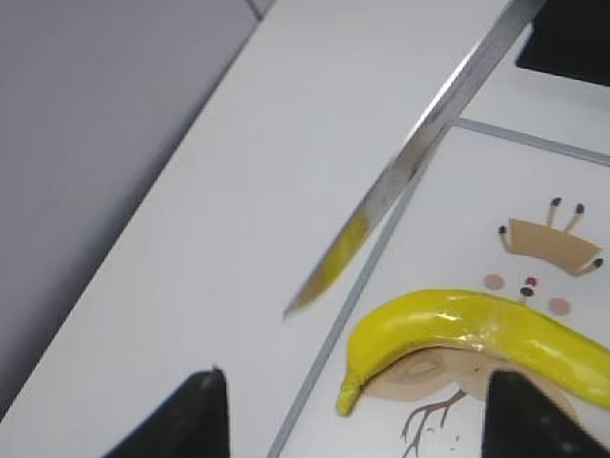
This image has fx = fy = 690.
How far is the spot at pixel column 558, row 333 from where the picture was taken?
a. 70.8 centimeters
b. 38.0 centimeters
b. 38.0 centimeters
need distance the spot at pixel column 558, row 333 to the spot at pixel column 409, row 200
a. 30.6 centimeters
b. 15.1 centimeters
b. 15.1 centimeters
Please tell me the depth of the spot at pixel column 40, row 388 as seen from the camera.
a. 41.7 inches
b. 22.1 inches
b. 22.1 inches
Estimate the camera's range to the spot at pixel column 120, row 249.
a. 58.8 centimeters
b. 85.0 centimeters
a. 58.8 centimeters
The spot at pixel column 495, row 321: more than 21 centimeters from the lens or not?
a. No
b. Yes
b. Yes
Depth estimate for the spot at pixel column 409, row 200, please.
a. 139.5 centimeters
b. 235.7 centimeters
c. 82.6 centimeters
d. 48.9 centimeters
d. 48.9 centimeters
